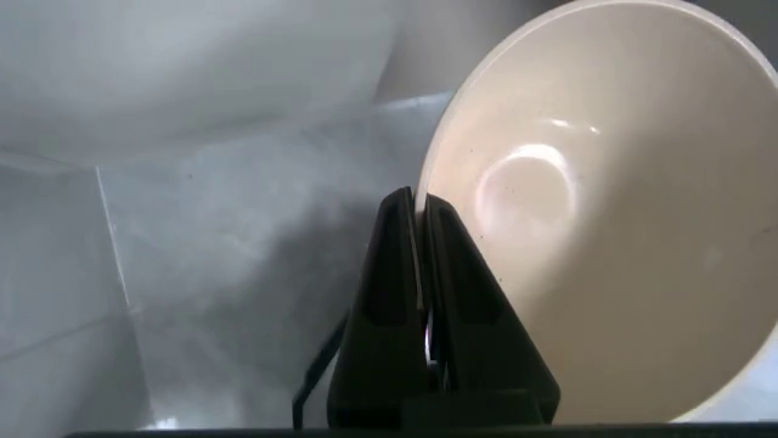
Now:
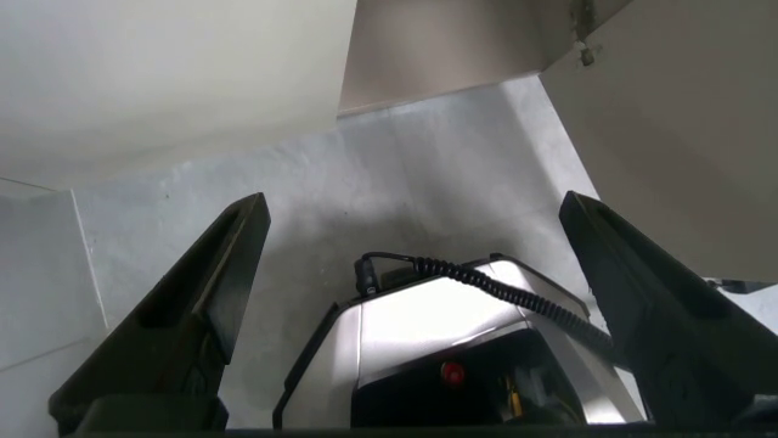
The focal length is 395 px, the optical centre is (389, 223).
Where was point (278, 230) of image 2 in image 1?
[299, 217]
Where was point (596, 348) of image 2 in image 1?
hidden
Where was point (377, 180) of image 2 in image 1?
[403, 171]
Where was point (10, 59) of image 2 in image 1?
[52, 43]
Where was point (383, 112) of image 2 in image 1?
[413, 101]
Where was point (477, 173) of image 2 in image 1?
hidden
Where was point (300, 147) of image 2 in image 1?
[327, 133]
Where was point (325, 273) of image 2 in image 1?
[345, 263]
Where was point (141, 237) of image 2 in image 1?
[164, 217]
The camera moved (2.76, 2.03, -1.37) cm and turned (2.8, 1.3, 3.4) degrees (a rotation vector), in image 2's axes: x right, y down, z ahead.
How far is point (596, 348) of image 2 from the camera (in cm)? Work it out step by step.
In image 1: hidden, so can't triangulate
Depth ≈ 54.7 cm
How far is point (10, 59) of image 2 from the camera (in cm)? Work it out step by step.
In image 1: (52, 43)
Lens distortion: too large to triangulate
Depth ≈ 24.6 cm
